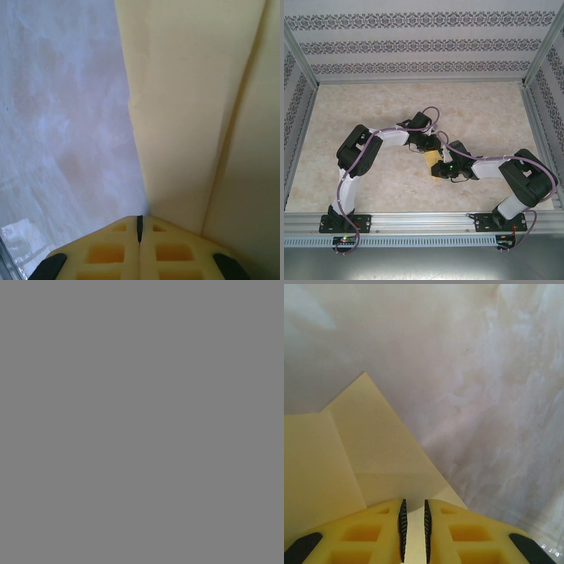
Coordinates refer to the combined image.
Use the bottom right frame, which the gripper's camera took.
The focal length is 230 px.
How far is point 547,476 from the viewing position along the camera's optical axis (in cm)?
20.9

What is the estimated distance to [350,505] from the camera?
7.7 centimetres

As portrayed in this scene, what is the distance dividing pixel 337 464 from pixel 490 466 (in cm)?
9.5

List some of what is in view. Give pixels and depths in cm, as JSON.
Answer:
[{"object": "sheet", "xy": [347, 459], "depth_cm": 7.4}]

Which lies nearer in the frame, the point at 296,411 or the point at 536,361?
the point at 296,411

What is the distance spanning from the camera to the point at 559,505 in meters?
0.256

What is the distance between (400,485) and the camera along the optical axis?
91 mm

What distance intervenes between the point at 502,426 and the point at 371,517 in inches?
3.79

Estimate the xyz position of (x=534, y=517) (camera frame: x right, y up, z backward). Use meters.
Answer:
(0.099, -0.084, -0.207)

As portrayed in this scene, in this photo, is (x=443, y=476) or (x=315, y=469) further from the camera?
(x=443, y=476)

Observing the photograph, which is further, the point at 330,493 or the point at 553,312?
the point at 553,312

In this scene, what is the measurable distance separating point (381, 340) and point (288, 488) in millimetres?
53

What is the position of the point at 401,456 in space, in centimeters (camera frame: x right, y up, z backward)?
(-0.9, -1.3, -8.9)

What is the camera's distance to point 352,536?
69 millimetres

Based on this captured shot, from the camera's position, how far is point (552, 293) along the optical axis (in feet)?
0.491

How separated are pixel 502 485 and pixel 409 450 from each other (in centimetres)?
8.8

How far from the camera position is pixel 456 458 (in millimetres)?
113

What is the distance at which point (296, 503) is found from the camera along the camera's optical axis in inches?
2.56
